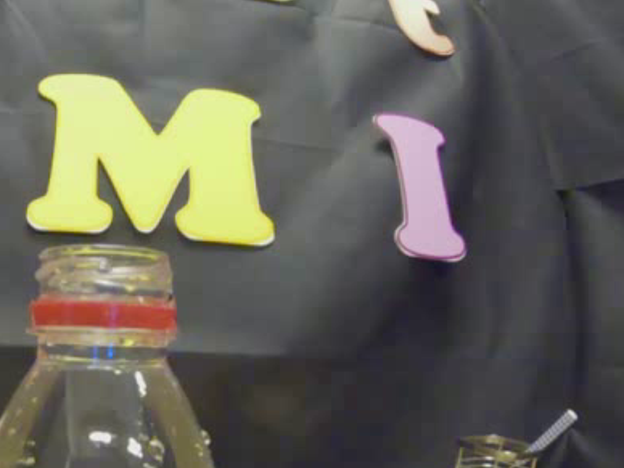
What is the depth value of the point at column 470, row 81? 1143 mm
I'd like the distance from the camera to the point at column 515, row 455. 540 mm
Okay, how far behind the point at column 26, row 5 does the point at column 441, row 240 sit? 215 mm
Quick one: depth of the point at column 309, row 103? 887 mm
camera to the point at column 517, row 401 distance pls 941 mm
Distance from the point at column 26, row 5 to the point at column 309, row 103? 492 mm
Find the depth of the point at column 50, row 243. 587 mm
